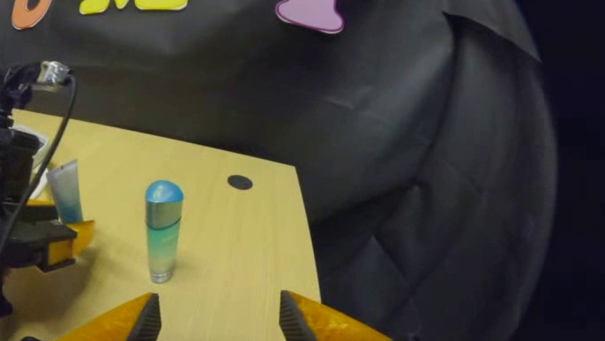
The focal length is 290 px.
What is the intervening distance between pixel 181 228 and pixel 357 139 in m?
0.504

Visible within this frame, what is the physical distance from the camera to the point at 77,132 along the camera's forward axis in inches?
21.19

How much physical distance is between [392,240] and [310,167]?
0.399 m

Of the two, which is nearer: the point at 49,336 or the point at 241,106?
the point at 49,336

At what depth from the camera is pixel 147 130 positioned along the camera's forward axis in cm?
64.3

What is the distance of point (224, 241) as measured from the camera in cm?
40.7

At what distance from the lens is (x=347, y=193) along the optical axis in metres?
0.800

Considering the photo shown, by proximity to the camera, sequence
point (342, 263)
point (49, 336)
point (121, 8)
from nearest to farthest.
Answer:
1. point (49, 336)
2. point (121, 8)
3. point (342, 263)

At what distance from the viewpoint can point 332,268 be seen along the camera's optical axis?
98.7 cm

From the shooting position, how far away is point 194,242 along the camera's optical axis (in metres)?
0.383

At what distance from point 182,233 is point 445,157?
2.318 feet

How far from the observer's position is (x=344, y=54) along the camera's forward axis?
0.603 metres

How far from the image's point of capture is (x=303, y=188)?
774 millimetres

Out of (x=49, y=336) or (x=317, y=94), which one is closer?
(x=49, y=336)

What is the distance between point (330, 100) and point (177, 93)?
1.223ft

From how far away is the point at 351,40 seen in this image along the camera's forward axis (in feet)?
1.931

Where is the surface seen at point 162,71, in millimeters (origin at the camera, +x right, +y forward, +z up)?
(-317, 557, 275)

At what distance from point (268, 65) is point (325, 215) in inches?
19.96

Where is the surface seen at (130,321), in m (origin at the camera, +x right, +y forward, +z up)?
(-0.073, 0.091, -0.081)

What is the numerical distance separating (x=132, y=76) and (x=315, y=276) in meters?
0.649

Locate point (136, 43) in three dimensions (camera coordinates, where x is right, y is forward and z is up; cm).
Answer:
(-37.1, 50.6, 35.3)

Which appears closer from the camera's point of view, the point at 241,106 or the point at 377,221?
the point at 241,106

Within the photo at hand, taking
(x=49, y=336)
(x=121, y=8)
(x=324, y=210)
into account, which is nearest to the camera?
(x=49, y=336)
